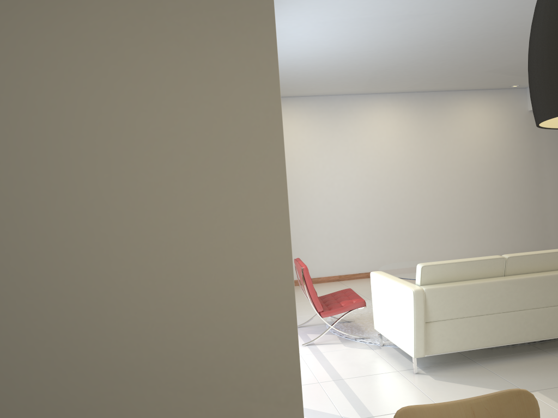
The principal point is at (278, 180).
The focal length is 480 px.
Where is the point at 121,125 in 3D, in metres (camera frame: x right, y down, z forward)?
(-0.68, -0.23, 2.07)

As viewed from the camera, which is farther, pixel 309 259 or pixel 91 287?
pixel 309 259

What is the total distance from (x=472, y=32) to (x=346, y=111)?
3.24m

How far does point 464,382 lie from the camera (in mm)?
3800

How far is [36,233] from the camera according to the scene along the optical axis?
2.00 metres

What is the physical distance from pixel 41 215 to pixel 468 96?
825cm

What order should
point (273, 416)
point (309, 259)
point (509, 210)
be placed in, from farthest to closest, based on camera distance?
point (509, 210) > point (309, 259) > point (273, 416)

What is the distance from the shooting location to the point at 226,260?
2.13 m

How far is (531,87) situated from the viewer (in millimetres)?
857

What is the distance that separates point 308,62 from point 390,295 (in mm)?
3103

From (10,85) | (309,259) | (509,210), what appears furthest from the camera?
(509,210)

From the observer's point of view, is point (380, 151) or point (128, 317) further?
point (380, 151)

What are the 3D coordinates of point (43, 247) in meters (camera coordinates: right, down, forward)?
(-0.98, 0.28, 2.01)

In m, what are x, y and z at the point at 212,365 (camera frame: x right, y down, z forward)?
(-0.29, 0.81, 2.11)

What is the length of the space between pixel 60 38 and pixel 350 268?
22.7ft

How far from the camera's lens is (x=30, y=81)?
2018 millimetres

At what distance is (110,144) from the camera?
2064 millimetres

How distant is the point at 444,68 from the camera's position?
6907mm

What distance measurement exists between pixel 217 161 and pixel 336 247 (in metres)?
6.34

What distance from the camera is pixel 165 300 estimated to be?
2083 millimetres

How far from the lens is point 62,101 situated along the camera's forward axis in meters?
2.04

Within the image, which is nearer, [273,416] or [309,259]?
[273,416]

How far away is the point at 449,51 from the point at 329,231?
355 centimetres
